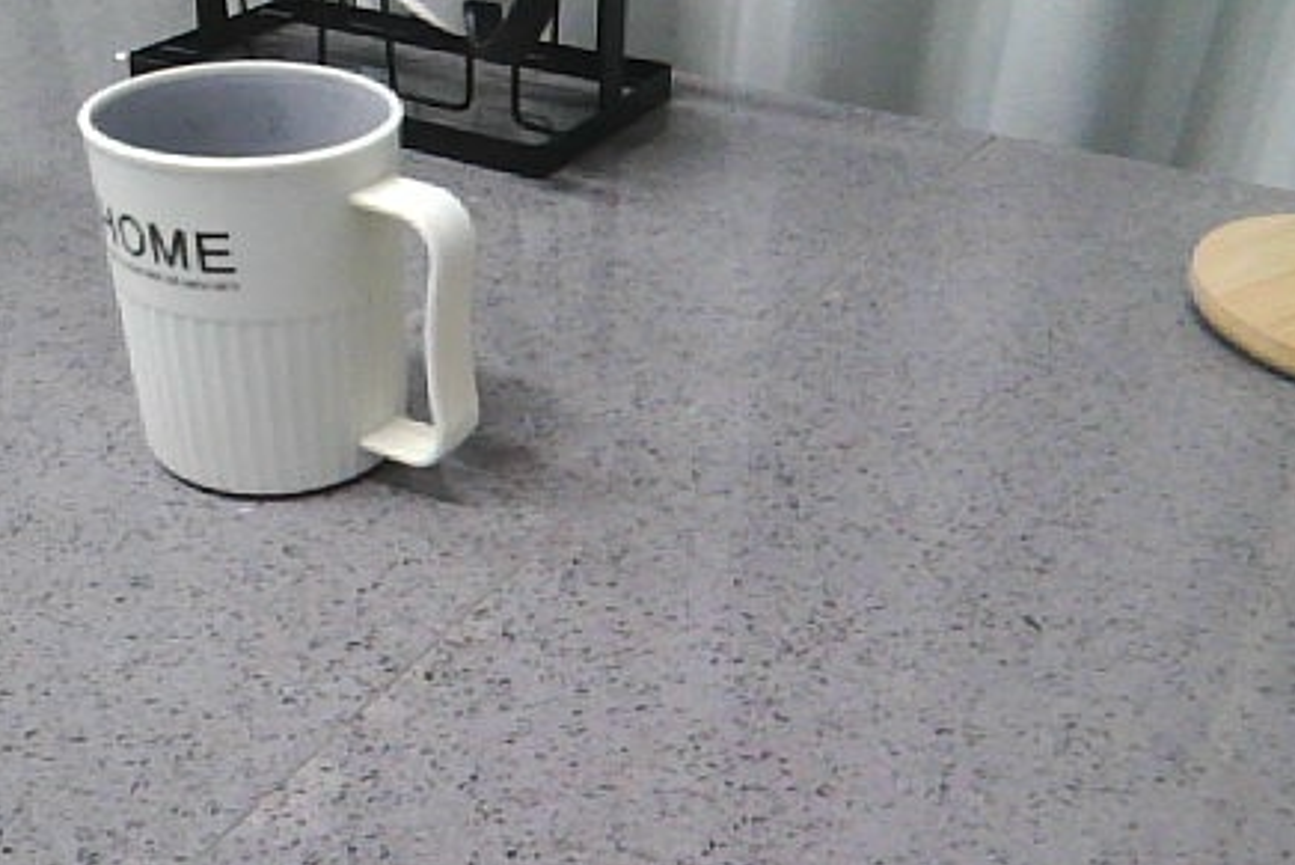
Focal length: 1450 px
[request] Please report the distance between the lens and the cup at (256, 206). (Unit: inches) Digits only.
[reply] 13.3
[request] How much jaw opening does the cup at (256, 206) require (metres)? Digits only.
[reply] 0.093
